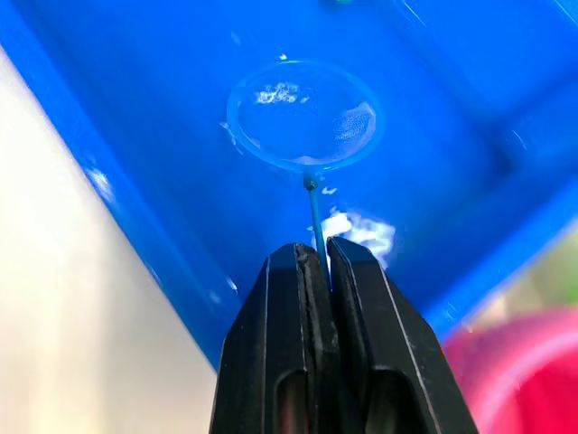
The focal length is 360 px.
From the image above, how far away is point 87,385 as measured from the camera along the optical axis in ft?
0.466

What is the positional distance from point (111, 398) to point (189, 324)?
0.258 ft

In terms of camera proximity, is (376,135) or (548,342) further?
(376,135)

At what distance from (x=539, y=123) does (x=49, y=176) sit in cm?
25.4

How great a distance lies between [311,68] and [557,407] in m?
0.185

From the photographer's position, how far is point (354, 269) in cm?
7.2

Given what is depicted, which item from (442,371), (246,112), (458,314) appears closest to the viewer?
(442,371)

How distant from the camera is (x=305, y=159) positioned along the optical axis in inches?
6.56

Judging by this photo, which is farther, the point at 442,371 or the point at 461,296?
the point at 461,296

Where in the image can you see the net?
(306,117)

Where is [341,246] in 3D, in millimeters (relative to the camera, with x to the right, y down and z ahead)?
(12, 7, 81)

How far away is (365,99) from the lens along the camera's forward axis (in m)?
0.188

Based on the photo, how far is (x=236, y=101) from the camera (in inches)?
6.66

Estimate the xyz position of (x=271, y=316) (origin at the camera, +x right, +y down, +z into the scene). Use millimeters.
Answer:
(-3, 18, 63)

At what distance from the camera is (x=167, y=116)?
167 mm

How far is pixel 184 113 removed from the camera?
167mm

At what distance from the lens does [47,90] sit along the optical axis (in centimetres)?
10.7

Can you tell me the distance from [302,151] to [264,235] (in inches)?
1.74
